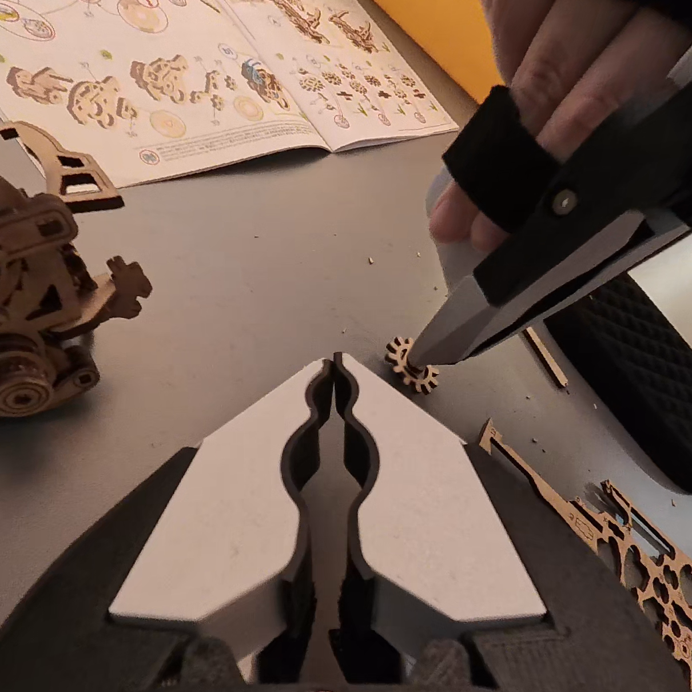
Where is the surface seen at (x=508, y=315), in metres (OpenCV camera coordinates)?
(0.054, -0.009, 0.158)

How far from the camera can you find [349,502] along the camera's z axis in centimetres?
16.7

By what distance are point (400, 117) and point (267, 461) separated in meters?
0.311

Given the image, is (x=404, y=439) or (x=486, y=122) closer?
(x=404, y=439)

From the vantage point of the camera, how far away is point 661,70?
0.113 m

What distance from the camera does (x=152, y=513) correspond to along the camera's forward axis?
0.077m

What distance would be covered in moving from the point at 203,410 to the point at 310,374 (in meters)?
0.056

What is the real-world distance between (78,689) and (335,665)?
0.106m

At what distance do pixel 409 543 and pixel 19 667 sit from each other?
0.056 m

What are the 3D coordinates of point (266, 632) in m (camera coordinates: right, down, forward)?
(-0.013, 0.045, 0.067)

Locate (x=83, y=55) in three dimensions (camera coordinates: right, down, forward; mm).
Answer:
(-112, -122, 212)

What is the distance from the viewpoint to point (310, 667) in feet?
0.428

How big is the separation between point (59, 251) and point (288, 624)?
101 mm

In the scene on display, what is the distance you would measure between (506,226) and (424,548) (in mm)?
105

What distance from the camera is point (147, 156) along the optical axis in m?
0.202

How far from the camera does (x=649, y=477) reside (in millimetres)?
282

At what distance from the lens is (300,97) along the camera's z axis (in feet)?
0.931

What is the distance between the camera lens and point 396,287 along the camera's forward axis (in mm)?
246

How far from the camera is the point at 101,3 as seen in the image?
0.229 m
